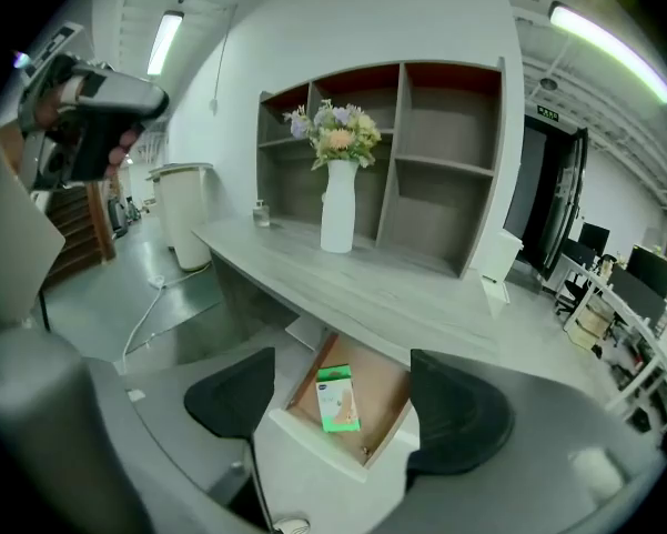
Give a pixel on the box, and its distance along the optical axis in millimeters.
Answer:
[337, 400], 264 millimeters

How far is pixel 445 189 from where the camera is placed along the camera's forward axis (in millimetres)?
416

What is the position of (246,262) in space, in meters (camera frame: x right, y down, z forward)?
(-0.201, -0.011, 0.365)

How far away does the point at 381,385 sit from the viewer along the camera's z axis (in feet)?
0.895

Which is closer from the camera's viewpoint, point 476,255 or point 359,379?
point 359,379

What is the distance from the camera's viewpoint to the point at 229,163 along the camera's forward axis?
1.022 meters

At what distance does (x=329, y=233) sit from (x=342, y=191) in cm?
11.2

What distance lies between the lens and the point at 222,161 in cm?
106.8

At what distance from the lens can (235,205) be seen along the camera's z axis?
44.66 inches

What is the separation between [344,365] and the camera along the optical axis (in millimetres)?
307

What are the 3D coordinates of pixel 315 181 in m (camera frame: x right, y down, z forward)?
(-0.077, -0.363, 0.665)

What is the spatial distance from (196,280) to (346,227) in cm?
113.5

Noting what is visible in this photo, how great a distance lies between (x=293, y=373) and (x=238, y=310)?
0.453 metres

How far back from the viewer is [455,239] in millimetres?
446

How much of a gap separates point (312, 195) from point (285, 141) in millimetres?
247

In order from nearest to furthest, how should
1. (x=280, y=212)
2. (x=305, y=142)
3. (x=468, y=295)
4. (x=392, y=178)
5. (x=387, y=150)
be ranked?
(x=468, y=295)
(x=392, y=178)
(x=387, y=150)
(x=305, y=142)
(x=280, y=212)

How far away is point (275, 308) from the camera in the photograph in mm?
1054

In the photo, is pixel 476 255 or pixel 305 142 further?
pixel 305 142
